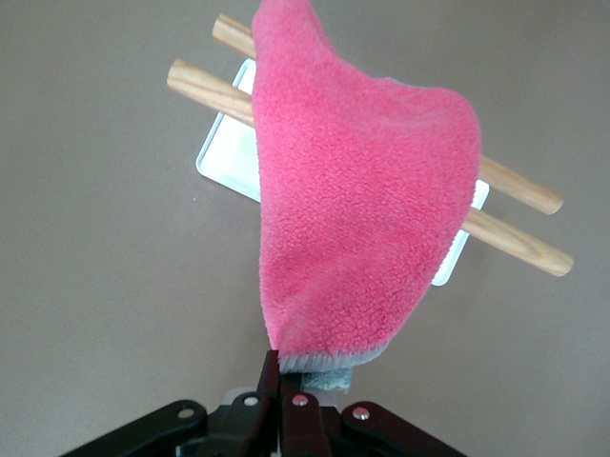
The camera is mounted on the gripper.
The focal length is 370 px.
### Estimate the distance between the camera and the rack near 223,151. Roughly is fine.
~0.30 m

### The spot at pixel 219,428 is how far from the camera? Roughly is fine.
~0.10 m

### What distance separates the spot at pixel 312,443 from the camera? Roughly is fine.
~0.09 m

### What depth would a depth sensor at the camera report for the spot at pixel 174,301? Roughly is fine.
~0.30 m

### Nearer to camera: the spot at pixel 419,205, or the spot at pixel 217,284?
the spot at pixel 419,205

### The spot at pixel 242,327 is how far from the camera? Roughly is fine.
~0.31 m

